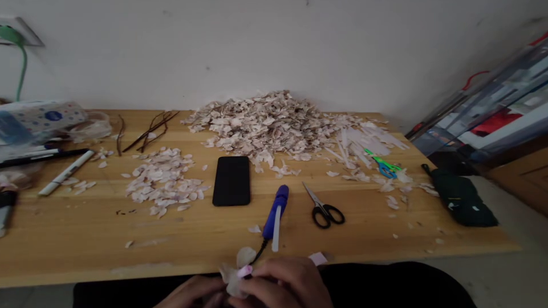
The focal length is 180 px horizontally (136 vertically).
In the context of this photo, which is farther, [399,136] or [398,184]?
[399,136]

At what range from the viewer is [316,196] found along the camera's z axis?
42.7 cm

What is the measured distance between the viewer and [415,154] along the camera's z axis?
57.1 cm

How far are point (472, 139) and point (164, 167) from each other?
7.408 feet

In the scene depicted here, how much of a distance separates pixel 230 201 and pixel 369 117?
630 mm

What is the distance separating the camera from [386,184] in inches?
18.64

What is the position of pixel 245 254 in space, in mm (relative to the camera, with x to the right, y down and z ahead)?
(-35, 158, 227)

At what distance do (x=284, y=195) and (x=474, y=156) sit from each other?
6.270ft

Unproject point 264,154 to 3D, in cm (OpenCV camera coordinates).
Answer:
(-2.7, 0.1, 48.5)

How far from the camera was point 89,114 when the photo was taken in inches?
19.50

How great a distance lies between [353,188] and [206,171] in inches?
14.25

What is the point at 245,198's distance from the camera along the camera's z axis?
396 mm

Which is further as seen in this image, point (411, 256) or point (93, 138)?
point (93, 138)

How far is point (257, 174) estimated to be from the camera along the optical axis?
0.46 m

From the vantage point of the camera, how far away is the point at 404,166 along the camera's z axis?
53.0 centimetres

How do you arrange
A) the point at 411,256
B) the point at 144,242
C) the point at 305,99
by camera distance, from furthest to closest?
the point at 305,99
the point at 411,256
the point at 144,242

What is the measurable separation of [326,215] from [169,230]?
0.31 metres

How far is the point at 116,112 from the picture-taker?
57.3 centimetres

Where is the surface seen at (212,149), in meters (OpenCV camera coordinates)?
(-0.174, -0.016, 0.503)

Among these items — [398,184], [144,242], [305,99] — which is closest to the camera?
[144,242]

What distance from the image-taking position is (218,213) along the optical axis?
378mm

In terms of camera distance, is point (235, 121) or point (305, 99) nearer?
point (235, 121)

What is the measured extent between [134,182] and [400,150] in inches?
28.78
